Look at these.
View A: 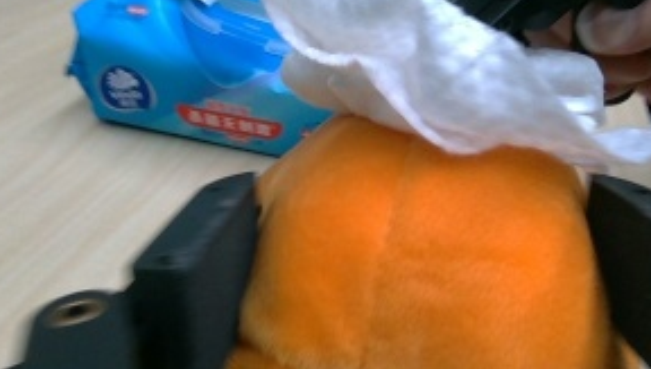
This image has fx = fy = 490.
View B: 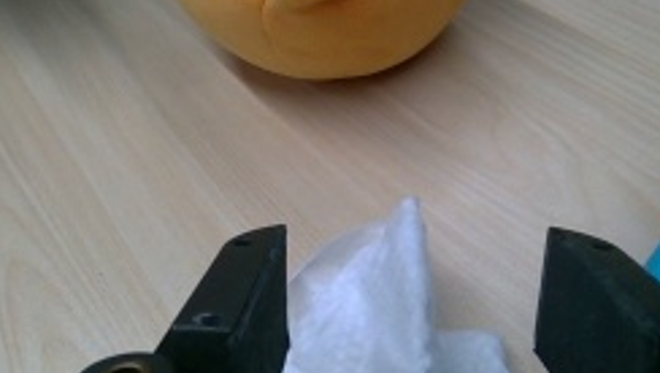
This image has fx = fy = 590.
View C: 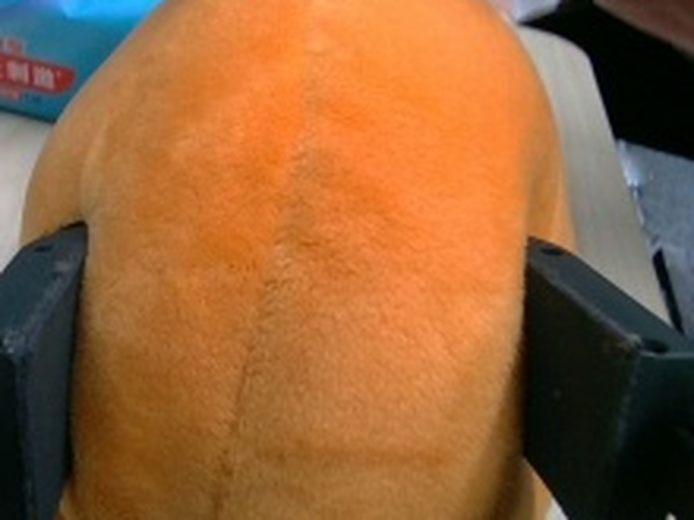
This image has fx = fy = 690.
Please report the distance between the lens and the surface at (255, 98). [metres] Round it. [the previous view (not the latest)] 0.27 m.
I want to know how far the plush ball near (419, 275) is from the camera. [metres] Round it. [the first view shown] 0.07 m.
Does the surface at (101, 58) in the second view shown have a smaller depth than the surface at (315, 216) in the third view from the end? No.
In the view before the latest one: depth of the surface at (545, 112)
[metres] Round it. 0.23 m.
